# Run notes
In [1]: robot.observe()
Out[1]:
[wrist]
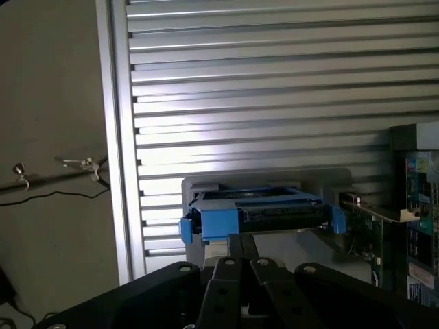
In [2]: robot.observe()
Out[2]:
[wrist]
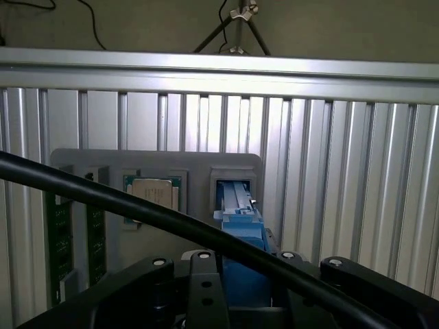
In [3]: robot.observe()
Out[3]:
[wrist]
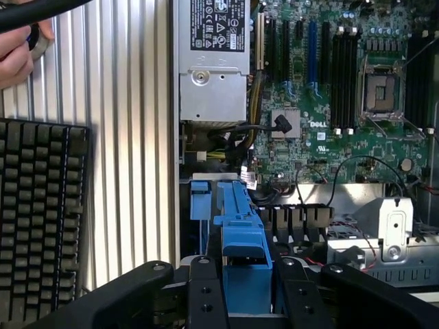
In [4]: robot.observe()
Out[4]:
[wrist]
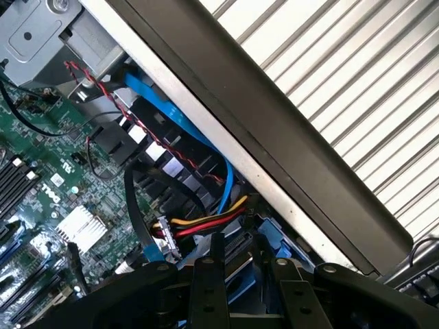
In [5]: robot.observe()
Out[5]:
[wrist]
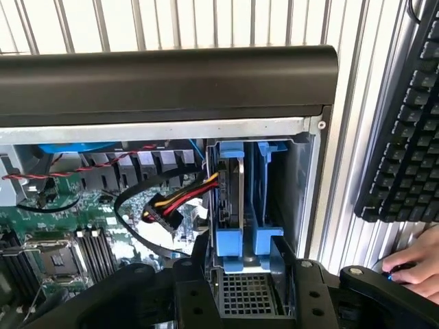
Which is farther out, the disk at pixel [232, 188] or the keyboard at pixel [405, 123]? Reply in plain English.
Comparing the disk at pixel [232, 188] with the keyboard at pixel [405, 123], the object at greater depth is the keyboard.
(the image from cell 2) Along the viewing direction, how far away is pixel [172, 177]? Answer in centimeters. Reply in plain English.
The distance from the camera to pixel [172, 177] comes out to 25.1 cm.
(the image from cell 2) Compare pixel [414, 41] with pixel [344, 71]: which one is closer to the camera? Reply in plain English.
Comparing how far pixel [414, 41] and pixel [344, 71] are from the camera, the nearer is pixel [344, 71].
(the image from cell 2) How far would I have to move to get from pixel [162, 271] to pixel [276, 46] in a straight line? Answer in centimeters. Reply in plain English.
The direct distance between pixel [162, 271] and pixel [276, 46] works out to 115.3 cm.
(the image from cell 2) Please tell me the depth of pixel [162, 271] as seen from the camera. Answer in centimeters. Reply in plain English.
The picture puts pixel [162, 271] at a depth of 10.0 cm.
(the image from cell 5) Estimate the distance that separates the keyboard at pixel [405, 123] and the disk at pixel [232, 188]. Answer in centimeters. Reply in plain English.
Taking depth into account, the keyboard at pixel [405, 123] and the disk at pixel [232, 188] are 24.1 cm apart.
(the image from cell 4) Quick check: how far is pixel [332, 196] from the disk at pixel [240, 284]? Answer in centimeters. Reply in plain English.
The 3D distance between pixel [332, 196] and the disk at pixel [240, 284] comes to 10.8 cm.
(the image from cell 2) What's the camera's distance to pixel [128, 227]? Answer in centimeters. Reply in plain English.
The estimated depth of pixel [128, 227] from the camera is 26.2 cm.
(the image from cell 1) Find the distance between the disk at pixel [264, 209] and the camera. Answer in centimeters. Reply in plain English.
Along the camera's viewing axis, the disk at pixel [264, 209] is 19.5 cm out.
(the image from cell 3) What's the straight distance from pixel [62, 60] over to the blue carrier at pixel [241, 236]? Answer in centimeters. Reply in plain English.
A straight line from pixel [62, 60] to the blue carrier at pixel [241, 236] would be 41.2 cm long.
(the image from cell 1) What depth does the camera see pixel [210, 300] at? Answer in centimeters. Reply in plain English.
Pixel [210, 300] appears at a camera distance of 8.0 cm.
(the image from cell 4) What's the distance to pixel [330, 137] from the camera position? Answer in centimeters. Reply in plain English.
Pixel [330, 137] lies at roughly 32.4 cm from the camera.
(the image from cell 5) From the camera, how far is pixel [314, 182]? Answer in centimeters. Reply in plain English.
The picture puts pixel [314, 182] at a depth of 18.1 cm.
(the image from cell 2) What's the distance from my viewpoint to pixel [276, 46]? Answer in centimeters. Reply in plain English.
From where the picture was taken, pixel [276, 46] is about 109.1 cm away.
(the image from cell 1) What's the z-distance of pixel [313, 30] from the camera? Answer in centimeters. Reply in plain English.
Seen from the camera, pixel [313, 30] lies at a depth of 33.6 cm.
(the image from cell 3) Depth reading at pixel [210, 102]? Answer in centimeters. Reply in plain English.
Pixel [210, 102] appears at a camera distance of 25.4 cm.
